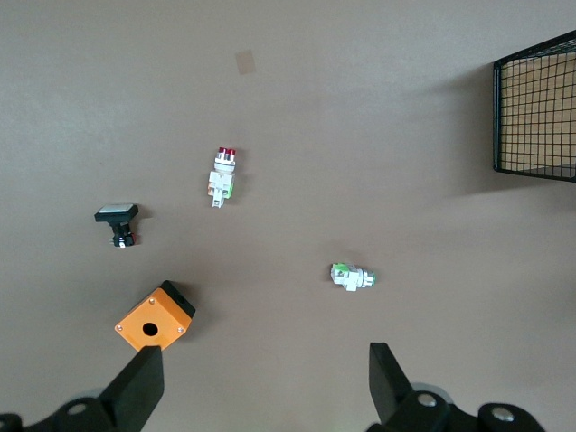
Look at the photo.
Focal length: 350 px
Need depth of the surface at (176, 165) from the camera. I need it in cm. From the viewpoint of this photo, the surface at (176, 165) is 51.0 cm away.
How far away from the viewer does the surface at (319, 359) sit, in cm? Relative to the camera, the surface at (319, 359) sits at a depth of 58.8 cm.
What's the distance between the surface at (495, 128) and the surface at (373, 270), in cm? The distance of the surface at (495, 128) from the surface at (373, 270) is about 27.7 cm.
What's the distance to the surface at (373, 270) from the camera position, in cm? In this image, the depth of the surface at (373, 270) is roughly 55.5 cm.
how far away is the surface at (195, 405) from the camera in this shot
I need it in cm. By my estimate, the surface at (195, 405) is 60.2 cm from the camera.
Distance, the surface at (232, 50) to the surface at (319, 359), in cm? The surface at (232, 50) and the surface at (319, 359) are 49.8 cm apart.
Range to the surface at (521, 274), in cm? The camera is separated from the surface at (521, 274) by 56.3 cm.
